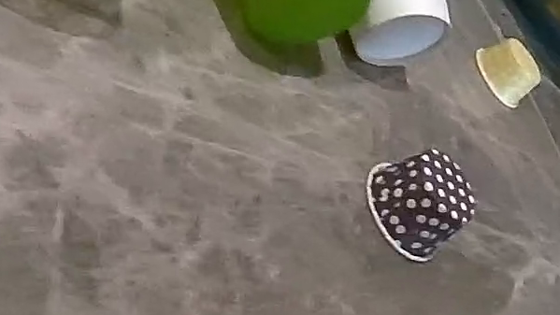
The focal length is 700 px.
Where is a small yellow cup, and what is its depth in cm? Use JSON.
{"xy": [507, 64], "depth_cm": 45.3}
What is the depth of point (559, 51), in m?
0.604
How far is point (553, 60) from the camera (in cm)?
60.0
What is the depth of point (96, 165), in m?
0.219
